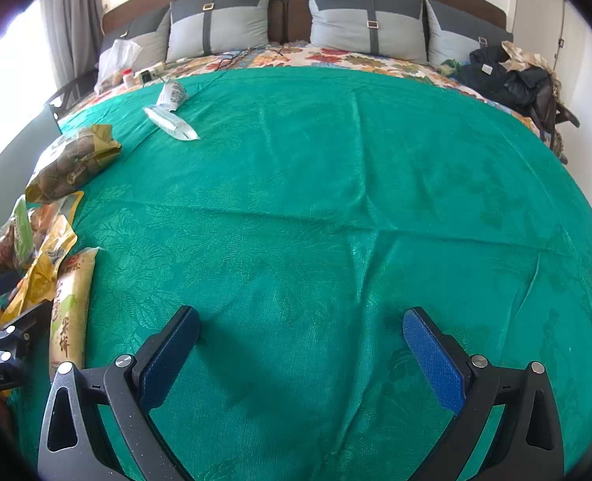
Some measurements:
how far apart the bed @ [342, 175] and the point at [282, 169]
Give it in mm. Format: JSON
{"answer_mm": 45}
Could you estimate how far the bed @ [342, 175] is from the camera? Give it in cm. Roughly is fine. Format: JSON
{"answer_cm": 17}
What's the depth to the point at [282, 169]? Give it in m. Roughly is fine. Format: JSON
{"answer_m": 0.18}
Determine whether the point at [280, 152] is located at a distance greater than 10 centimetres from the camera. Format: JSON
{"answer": true}
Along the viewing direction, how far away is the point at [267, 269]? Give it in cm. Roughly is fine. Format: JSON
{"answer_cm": 13}
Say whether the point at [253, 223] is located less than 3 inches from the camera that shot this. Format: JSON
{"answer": false}
